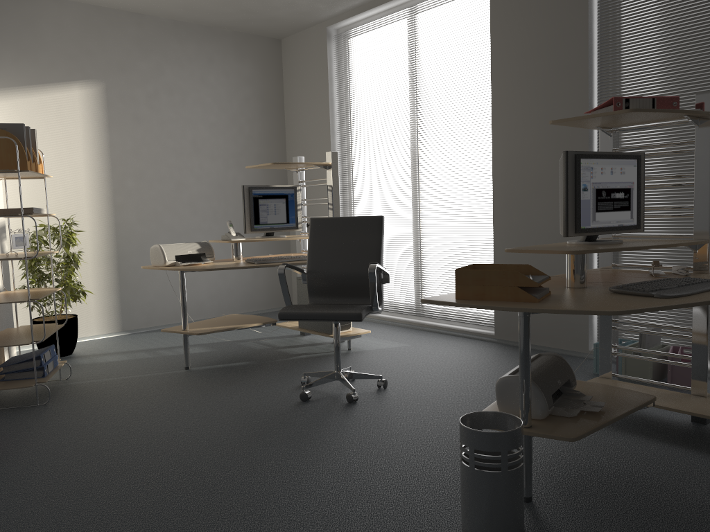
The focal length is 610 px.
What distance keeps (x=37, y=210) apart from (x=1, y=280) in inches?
28.9

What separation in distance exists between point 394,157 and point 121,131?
2.53 metres

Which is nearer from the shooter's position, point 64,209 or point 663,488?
point 663,488

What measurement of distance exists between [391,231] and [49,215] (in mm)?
3038

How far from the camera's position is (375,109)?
600 centimetres

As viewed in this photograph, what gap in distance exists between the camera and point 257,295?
6.72m

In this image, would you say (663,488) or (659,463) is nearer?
(663,488)

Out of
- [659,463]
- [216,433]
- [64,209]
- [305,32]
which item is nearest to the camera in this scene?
[659,463]

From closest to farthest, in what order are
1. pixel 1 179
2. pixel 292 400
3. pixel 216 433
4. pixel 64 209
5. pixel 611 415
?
pixel 611 415
pixel 216 433
pixel 292 400
pixel 1 179
pixel 64 209

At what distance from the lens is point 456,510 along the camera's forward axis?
2195 millimetres

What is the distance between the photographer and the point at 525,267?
2.41 m

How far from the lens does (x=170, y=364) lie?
4522mm

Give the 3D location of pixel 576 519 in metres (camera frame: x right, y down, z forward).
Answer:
(0.76, 0.87, 2.11)

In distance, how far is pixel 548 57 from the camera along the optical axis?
4.35 m

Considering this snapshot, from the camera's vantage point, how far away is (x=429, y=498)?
2.30 metres

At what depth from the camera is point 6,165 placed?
144 inches

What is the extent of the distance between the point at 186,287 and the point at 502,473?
4.76m

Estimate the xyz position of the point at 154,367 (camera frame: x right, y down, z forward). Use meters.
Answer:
(-1.46, 0.74, 4.46)

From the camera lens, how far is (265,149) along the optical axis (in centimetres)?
670

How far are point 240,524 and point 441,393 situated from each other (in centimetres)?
171

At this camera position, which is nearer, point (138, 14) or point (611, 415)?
point (611, 415)

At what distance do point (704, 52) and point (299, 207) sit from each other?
2993 mm

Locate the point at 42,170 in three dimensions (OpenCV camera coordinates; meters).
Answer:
(-2.03, -0.62, 4.00)
